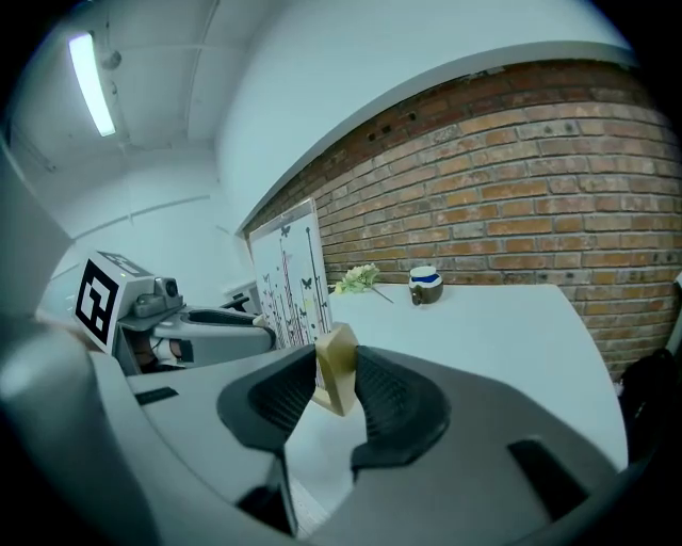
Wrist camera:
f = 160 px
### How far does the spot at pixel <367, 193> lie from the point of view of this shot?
approx. 70.3 cm

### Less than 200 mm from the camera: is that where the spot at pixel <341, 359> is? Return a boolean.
true

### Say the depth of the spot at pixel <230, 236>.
approx. 221.7 cm

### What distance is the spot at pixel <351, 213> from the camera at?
approx. 80.4 cm

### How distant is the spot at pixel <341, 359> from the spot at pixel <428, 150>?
approx. 69.0 cm

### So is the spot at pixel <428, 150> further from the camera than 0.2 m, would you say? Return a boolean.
true

